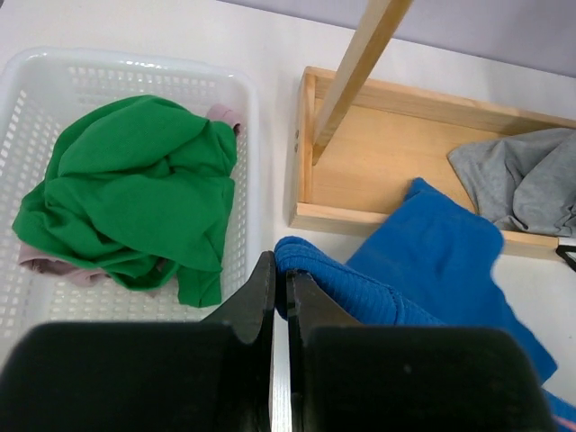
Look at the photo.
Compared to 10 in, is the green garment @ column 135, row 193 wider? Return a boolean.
false
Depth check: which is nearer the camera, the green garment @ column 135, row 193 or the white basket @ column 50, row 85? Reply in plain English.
Of the green garment @ column 135, row 193 and the white basket @ column 50, row 85, the shallower in depth is the green garment.
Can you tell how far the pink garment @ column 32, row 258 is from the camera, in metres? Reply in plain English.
From where the picture was taken, the pink garment @ column 32, row 258 is about 0.33 m away.
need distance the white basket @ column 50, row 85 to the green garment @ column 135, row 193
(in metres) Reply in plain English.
The distance from the white basket @ column 50, row 85 to the green garment @ column 135, row 193 is 0.19 m.
